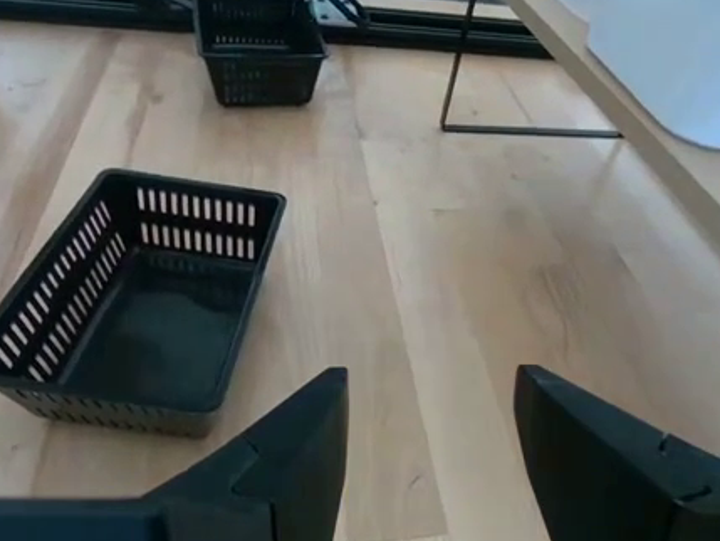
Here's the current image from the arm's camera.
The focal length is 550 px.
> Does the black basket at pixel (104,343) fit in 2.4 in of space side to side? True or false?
false
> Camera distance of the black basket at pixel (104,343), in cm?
30 cm
